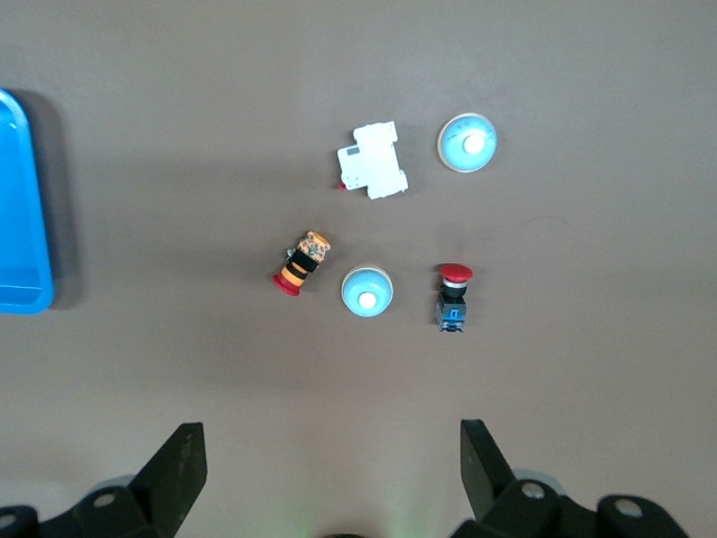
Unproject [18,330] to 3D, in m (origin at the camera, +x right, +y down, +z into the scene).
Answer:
(-0.458, 0.079, 0.573)

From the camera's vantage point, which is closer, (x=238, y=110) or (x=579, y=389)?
(x=238, y=110)

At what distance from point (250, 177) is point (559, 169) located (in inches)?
14.21

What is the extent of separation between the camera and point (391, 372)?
1.928ft

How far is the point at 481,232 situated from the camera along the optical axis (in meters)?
0.526

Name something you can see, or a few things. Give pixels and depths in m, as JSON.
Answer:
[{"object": "red push button", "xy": [453, 296], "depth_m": 0.518}, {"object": "white breaker block", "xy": [372, 160], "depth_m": 0.468}]

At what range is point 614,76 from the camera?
47.0 centimetres

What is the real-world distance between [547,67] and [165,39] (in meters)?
0.415

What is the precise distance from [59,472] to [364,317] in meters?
0.525

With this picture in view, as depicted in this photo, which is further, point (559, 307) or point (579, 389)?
point (579, 389)

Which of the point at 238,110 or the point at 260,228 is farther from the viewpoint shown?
the point at 260,228

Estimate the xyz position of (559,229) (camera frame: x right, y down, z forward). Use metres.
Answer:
(0.241, -0.050, 0.523)

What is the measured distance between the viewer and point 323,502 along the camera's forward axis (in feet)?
2.162

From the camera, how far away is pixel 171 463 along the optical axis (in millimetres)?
123

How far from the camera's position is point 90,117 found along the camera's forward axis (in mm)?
488

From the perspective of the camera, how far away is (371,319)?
56.4 cm

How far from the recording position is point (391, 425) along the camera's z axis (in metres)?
0.613

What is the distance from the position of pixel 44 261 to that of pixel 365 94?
0.425 m
